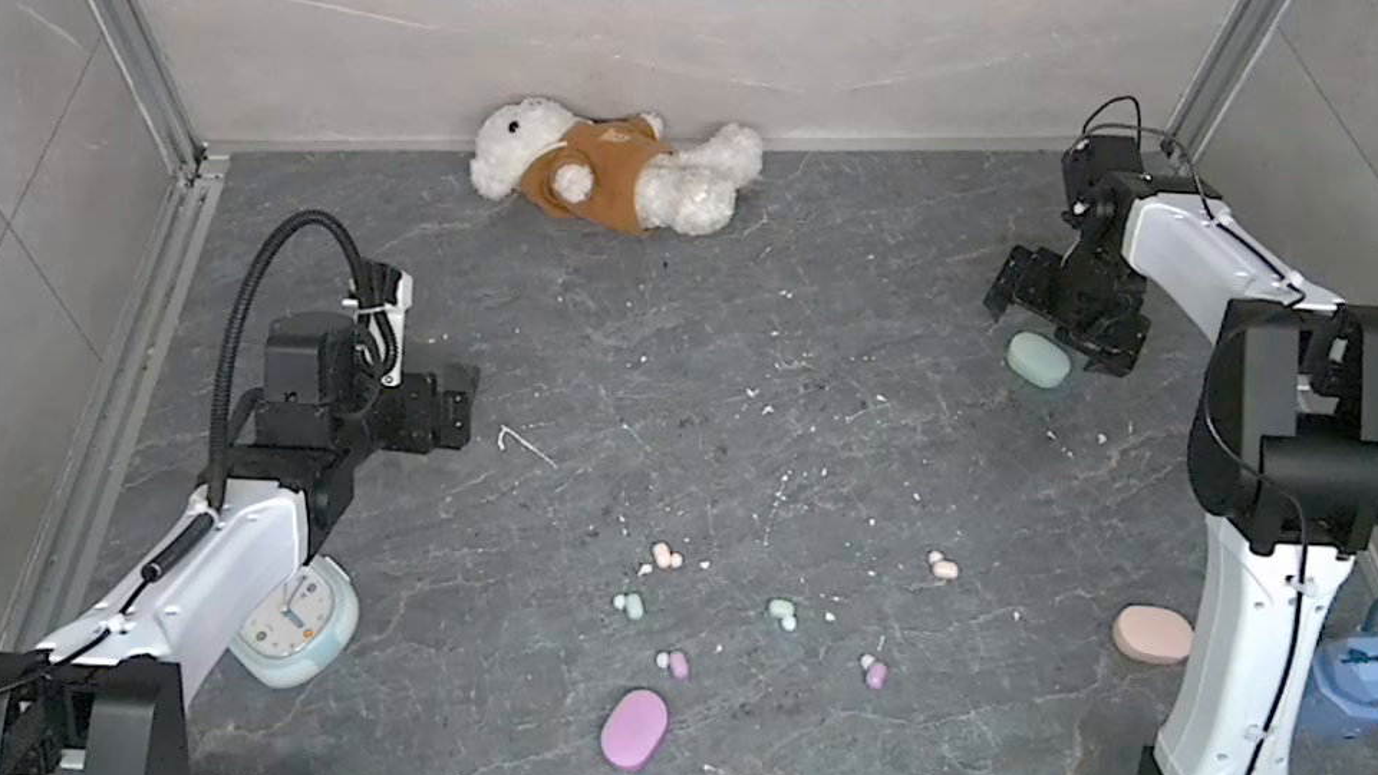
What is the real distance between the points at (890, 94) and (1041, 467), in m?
0.46
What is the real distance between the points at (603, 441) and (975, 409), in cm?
36.2
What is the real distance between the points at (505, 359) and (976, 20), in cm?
62.3
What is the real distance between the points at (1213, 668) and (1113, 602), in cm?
27.1
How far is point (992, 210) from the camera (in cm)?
117.9
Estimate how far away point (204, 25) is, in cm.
114.0
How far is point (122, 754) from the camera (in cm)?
42.6
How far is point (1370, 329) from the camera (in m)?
0.58
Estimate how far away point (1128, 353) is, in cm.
93.9
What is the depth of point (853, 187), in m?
1.20
